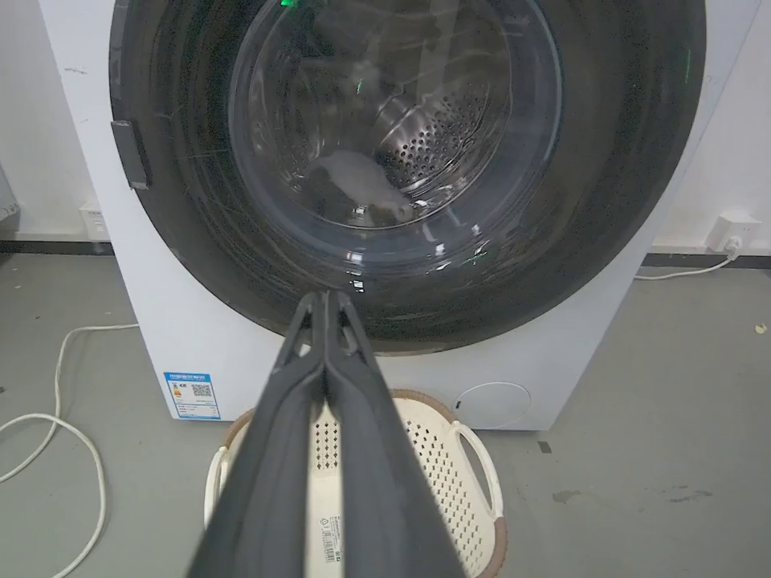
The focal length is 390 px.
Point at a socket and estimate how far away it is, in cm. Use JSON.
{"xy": [735, 223], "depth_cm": 96.1}
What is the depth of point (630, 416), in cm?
67.6
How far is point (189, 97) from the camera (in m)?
0.349
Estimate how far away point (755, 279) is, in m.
1.006
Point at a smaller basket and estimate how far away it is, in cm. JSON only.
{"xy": [474, 520], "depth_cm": 43.4}
